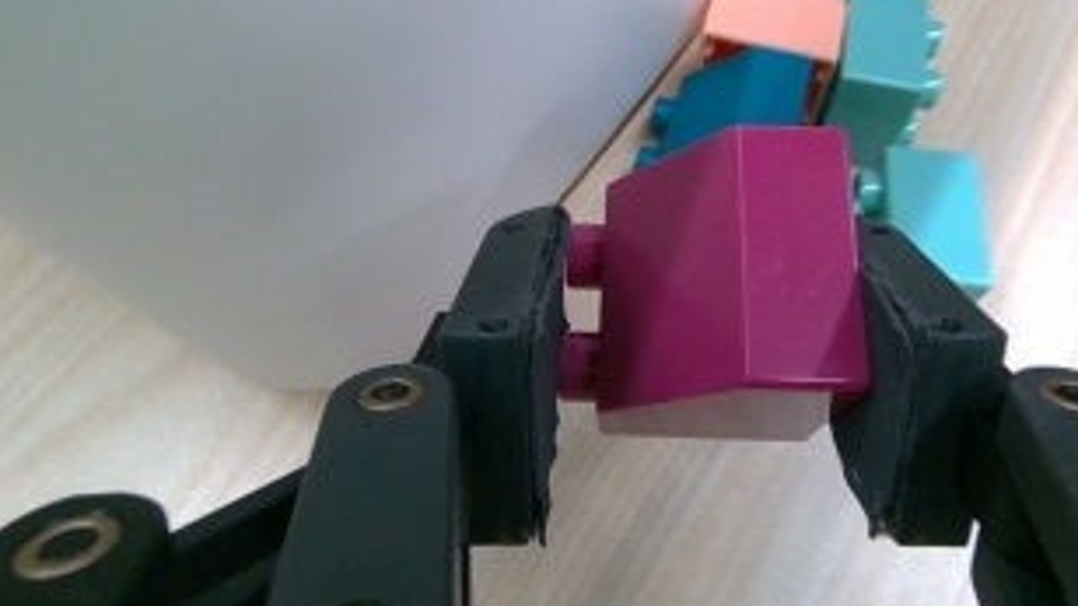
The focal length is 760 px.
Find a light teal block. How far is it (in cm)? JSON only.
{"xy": [887, 85], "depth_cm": 16.9}
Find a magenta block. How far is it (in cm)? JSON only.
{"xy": [733, 306], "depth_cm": 8.8}
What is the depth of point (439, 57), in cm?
10.6
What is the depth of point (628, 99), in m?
0.18
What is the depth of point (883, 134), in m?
0.18
